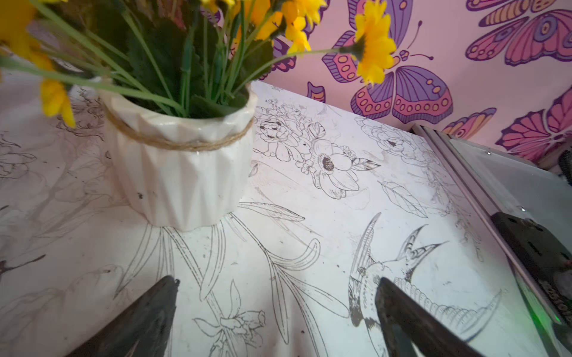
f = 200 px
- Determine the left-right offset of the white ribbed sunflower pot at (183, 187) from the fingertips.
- 54 millimeters to the left
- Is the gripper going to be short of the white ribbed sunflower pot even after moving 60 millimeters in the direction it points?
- no
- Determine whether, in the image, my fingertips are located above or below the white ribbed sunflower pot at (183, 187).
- below
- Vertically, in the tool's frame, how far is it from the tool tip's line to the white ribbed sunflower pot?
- 30 millimeters up
